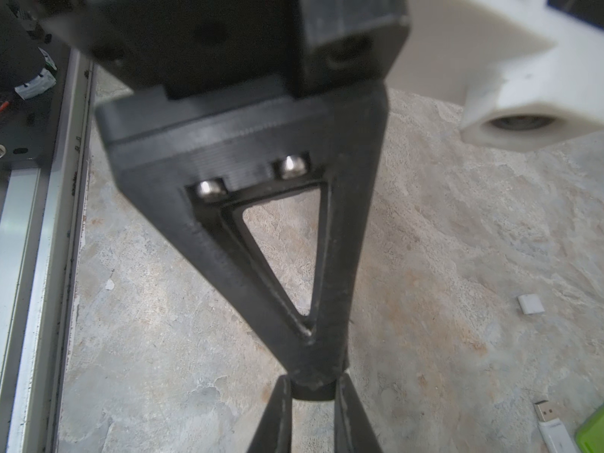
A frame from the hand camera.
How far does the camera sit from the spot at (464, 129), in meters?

It's 0.081 m away.

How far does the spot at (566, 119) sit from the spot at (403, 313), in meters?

Roughly 0.187 m in a straight line.

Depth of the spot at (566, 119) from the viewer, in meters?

The depth is 0.066 m.

